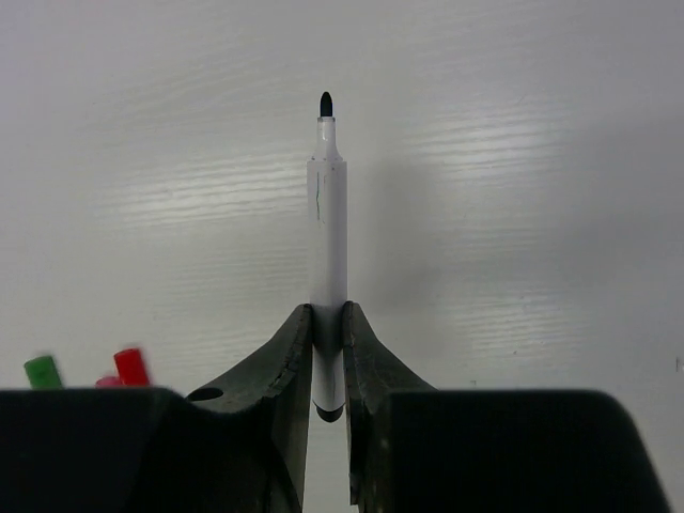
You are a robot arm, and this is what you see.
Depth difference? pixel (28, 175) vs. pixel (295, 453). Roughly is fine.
5 inches

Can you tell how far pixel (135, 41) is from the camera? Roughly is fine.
8 inches

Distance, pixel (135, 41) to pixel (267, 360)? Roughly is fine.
7 inches

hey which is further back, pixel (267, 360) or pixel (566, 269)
pixel (566, 269)

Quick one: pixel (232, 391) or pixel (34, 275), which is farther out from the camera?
pixel (34, 275)

